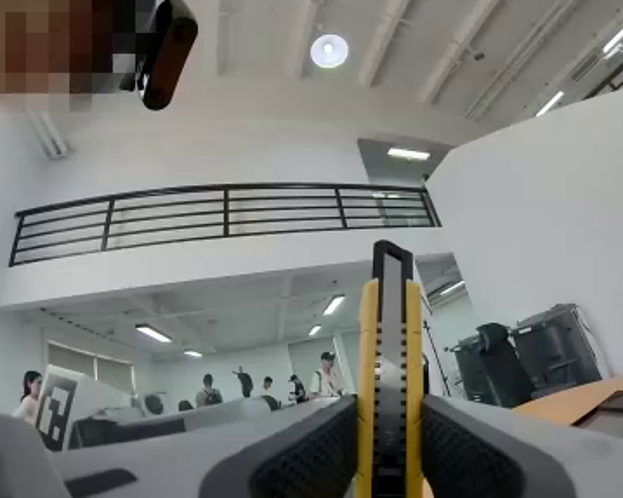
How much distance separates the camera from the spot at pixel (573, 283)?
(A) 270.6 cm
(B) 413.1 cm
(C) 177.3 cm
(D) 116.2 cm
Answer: C
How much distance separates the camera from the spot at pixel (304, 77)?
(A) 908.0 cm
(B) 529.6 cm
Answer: B
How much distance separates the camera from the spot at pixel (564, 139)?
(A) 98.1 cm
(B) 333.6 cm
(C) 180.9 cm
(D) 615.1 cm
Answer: C
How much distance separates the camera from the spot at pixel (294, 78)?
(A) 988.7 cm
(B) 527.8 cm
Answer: B
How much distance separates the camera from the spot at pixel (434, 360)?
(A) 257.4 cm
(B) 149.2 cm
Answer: A
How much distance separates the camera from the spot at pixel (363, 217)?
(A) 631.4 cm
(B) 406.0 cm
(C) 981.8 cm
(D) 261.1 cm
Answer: B
